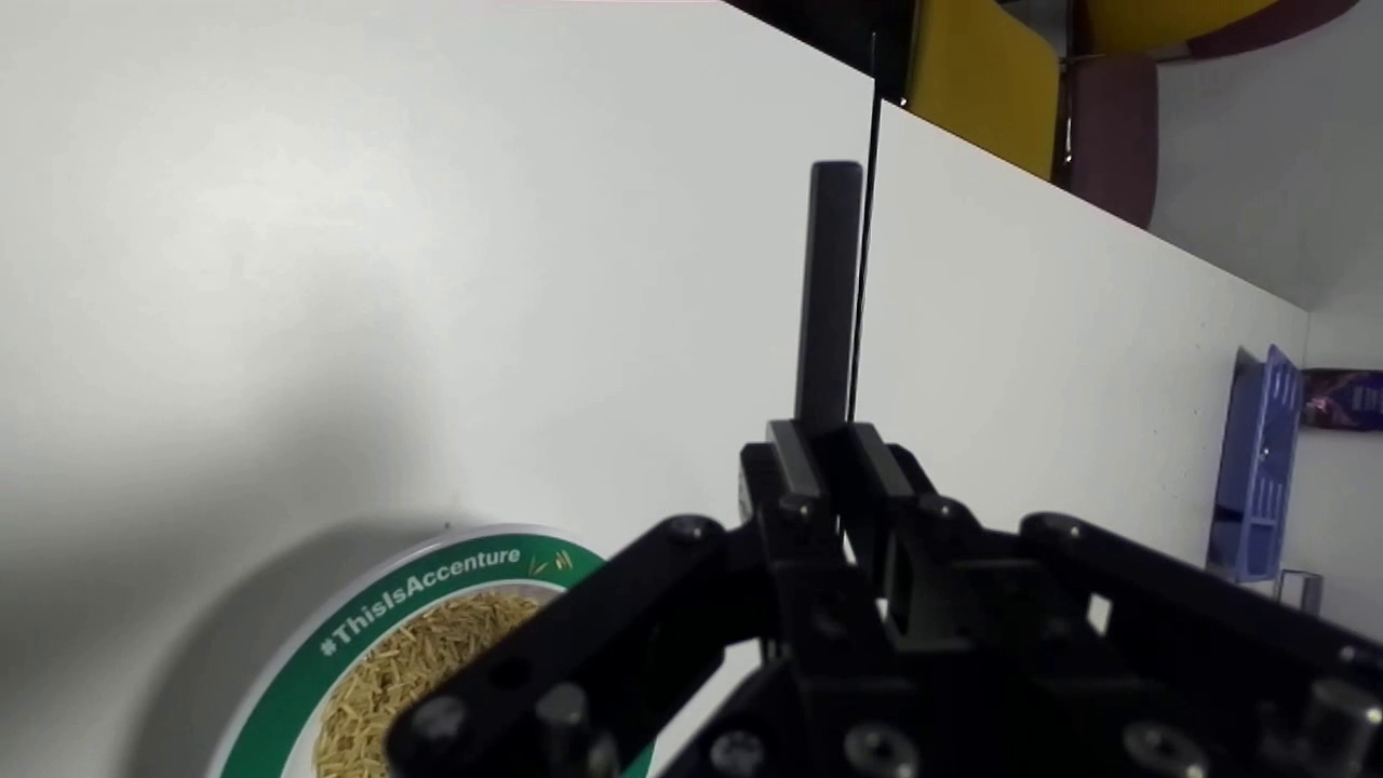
Operator: What is the longest dimension of the spoon? [cm]
Robot: about 5.5 centimeters
Operator: Could you tell me the width of the spoon? [cm]
Robot: about 1.1 centimeters
Operator: camera to the spoon distance pls
[cm]
Robot: about 16.2 centimeters
